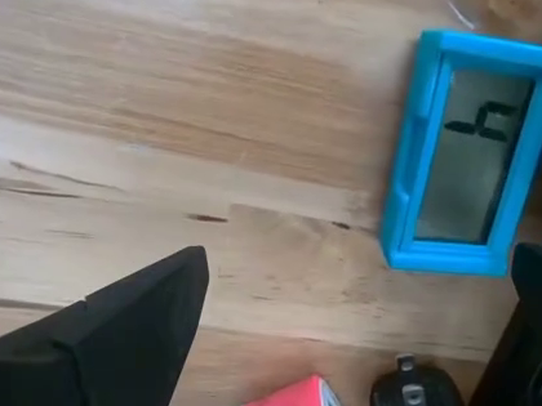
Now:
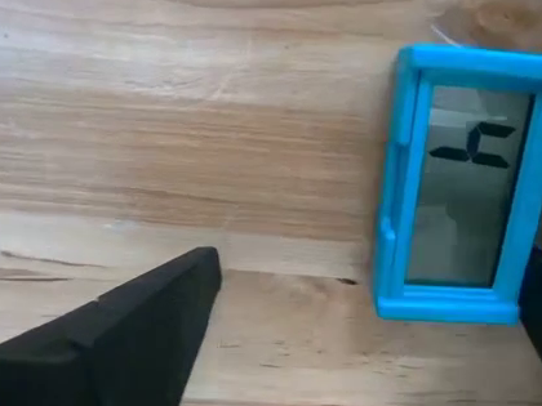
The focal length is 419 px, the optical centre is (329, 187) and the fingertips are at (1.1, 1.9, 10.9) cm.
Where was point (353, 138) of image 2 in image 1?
[370, 95]
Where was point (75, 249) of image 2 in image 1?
[89, 168]
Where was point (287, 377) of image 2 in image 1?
[275, 309]
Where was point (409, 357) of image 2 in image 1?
[385, 299]
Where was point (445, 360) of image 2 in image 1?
[416, 304]
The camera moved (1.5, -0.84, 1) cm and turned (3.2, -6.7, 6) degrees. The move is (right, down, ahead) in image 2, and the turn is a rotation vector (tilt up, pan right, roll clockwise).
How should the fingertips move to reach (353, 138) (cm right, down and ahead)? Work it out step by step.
Match in image 1: (370, 95)
Lens distortion: small
Without the rotation = (370, 95) rotated by (-3.2, 6.7, -6) degrees = (411, 112)
Parallax in x = 411 - 353 = 58 px
Pixels from centre = 411 - 329 = 82 px
Depth = (focal length * move right - pixels from centre * move ahead) / parallax = (419 * 1.5 - 82 * 1) / 58 = (628.5 - 82) / 58 = 546.5 / 58 = 9.4 cm
Right of the camera = (x - centre x) * depth / focal length = (353 - 329) * 9.4 / 419 = 0.5 cm
Down from the camera = (y - centre y) * depth / focal length = (138 - 187) * 9.4 / 419 = -1.1 cm
Offset = (right, down, depth) - fingertips = (0.5, -1.1, 9.4) - (1.1, 1.9, 10.9) = (-0.6, -3.0, -1.5) cm
Is that point where the fingertips would close? no
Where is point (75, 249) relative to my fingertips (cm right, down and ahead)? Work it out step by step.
Match in image 1: (89, 168)
Lens distortion: small
Without the rotation = (89, 168) rotated by (-3.2, 6.7, -6) degrees = (151, 213)
Parallax in x = 151 - 75 = 76 px
Pixels from centre = 151 - 329 = -178 px
Depth = (focal length * move right - pixels from centre * move ahead) / parallax = (419 * 1.5 - (-178) * 1) / 76 = (628.5 - (-178)) / 76 = 806.5 / 76 = 10.6 cm
Right of the camera = (x - centre x) * depth / focal length = (75 - 329) * 10.6 / 419 = -6.4 cm
Down from the camera = (y - centre y) * depth / focal length = (249 - 187) * 10.6 / 419 = 1.6 cm
Offset = (right, down, depth) - fingertips = (-6.4, 1.6, 10.6) - (1.1, 1.9, 10.9) = (-7.5, -0.3, -0.3) cm
Is that point where the fingertips would close? no
